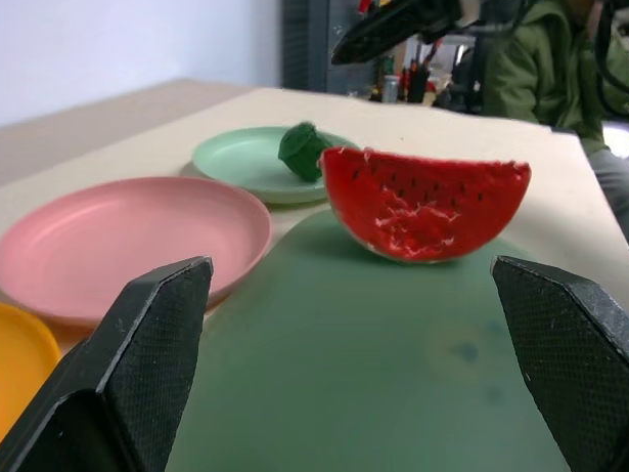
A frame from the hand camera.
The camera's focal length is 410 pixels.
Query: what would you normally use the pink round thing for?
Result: serving or holding food
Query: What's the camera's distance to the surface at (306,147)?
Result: around 41.2 cm
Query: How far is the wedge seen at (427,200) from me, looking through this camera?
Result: around 30.2 cm
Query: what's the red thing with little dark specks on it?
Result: it's a toy or fake slice of watermelon.
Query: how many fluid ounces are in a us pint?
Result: there are 16 fluid ounces in a us pint.
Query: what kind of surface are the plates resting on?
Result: a light-colored tabletop
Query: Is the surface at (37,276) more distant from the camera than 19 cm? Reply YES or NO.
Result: YES
